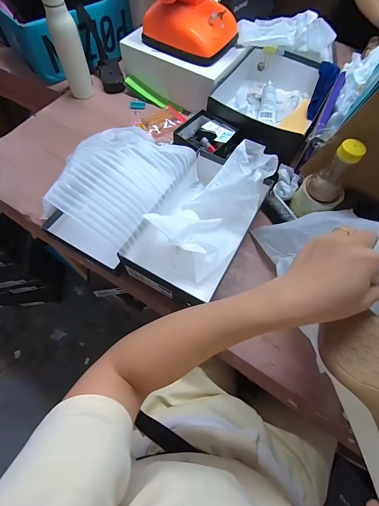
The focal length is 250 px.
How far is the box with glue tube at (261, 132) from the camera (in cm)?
68.8
